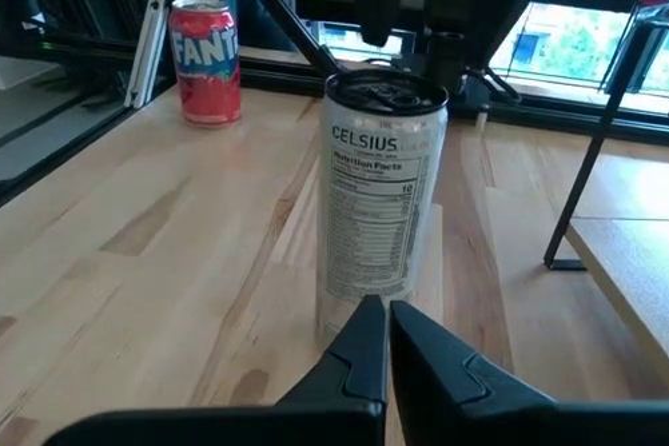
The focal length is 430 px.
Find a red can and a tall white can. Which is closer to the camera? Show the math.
Red can: at (203, 31), depth ≈ 42.1 cm
Tall white can: at (383, 119), depth ≈ 17.0 cm
Compare the depths: 17.0 < 42.1
Answer: tall white can
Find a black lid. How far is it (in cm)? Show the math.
Location: (383, 92)
Edge pixels: (326, 92), (446, 92)
Apparent span = 446 − 326 = 120 px
True span ≈ 5.3 cm
Depth = focal length × true span ÷ apparent span = 430 × 5.3 ÷ 120 = 19.0 cm
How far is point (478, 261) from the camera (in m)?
0.348
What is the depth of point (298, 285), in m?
0.310
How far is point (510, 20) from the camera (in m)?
0.212
